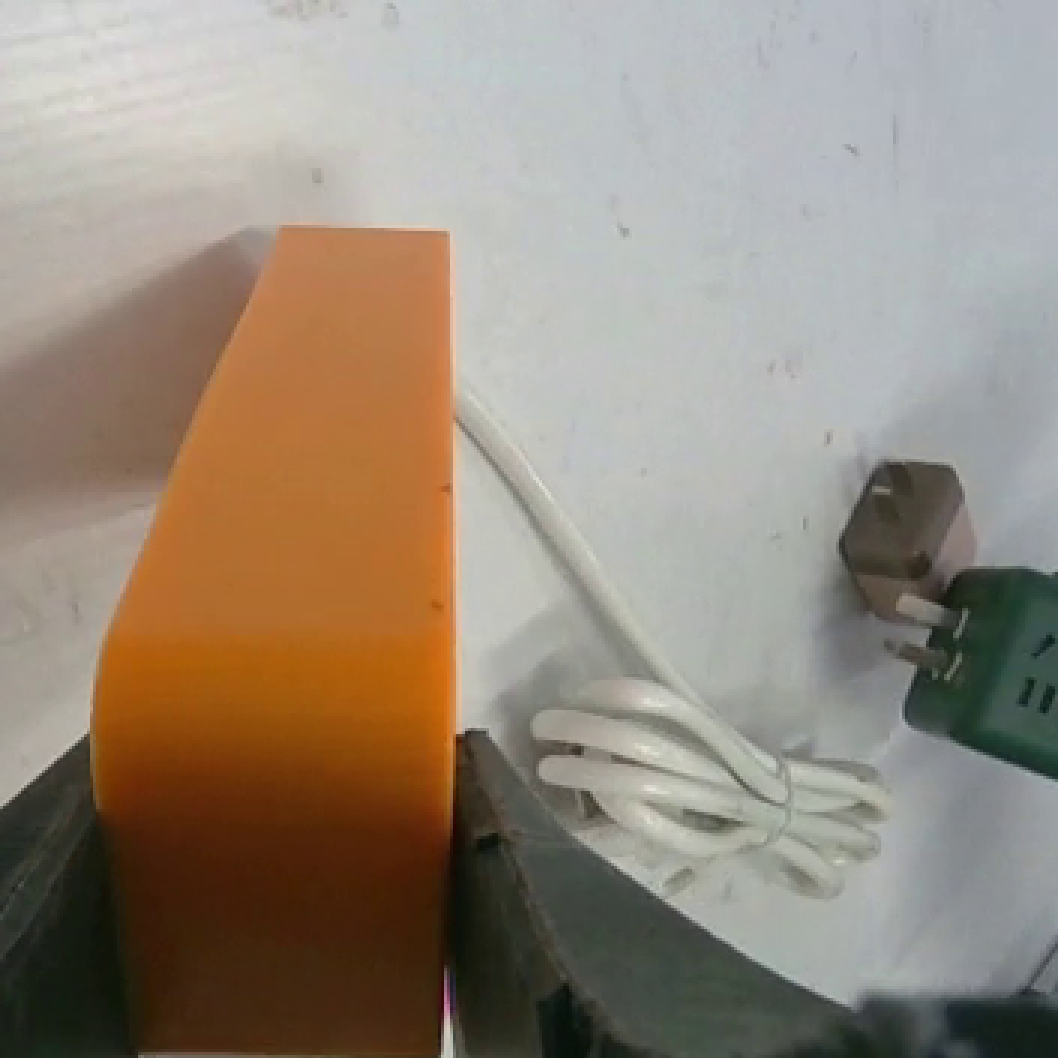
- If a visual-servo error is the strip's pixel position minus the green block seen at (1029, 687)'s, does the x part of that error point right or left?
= left
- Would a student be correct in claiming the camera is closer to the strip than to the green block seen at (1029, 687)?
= yes
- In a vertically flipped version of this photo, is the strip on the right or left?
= left
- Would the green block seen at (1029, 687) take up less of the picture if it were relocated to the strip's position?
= no
